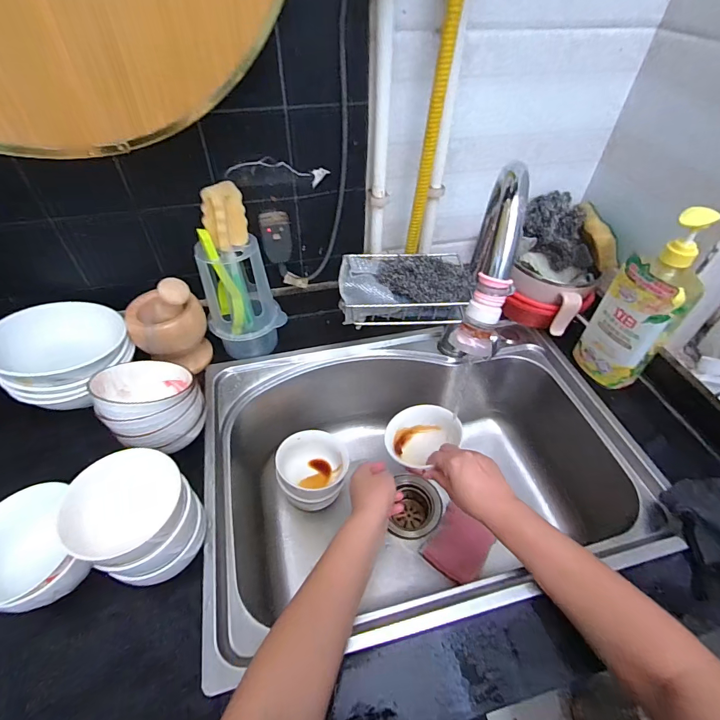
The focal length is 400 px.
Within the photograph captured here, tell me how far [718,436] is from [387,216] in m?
0.569

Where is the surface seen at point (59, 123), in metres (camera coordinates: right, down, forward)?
(-0.268, -0.211, 0.353)

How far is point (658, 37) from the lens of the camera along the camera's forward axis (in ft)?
1.810

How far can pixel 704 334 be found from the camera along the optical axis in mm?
666

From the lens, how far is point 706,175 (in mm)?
532

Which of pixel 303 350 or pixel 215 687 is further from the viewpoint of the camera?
pixel 303 350

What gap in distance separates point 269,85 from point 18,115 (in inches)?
10.33

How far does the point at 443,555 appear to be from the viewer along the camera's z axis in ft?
2.036

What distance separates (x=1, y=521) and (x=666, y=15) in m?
1.016

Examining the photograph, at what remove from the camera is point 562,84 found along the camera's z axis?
57.3cm

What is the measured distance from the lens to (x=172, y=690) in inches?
15.05

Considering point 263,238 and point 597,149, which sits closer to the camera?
point 263,238

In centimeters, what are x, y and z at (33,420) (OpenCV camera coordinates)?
(-51.2, 9.4, 61.9)

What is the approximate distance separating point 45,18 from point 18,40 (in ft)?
0.088

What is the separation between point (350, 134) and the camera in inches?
21.29

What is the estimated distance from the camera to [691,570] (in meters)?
0.447

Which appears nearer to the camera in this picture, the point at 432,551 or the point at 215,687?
the point at 215,687

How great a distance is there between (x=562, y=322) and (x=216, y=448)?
0.567 meters

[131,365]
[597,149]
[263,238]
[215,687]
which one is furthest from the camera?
[597,149]

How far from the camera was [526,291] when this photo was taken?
2.160ft

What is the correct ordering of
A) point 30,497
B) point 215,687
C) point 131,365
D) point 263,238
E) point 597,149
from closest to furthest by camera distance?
point 215,687 → point 30,497 → point 131,365 → point 263,238 → point 597,149

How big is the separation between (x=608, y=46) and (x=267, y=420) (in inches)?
28.89

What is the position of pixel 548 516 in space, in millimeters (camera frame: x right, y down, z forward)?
(309, 256, 647)
